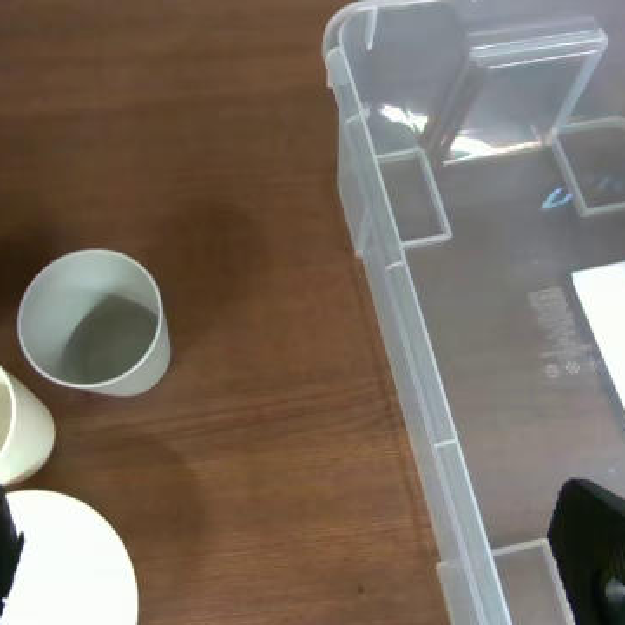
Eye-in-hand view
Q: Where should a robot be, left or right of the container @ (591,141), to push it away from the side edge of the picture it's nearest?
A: right
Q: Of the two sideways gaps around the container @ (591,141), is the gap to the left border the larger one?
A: yes
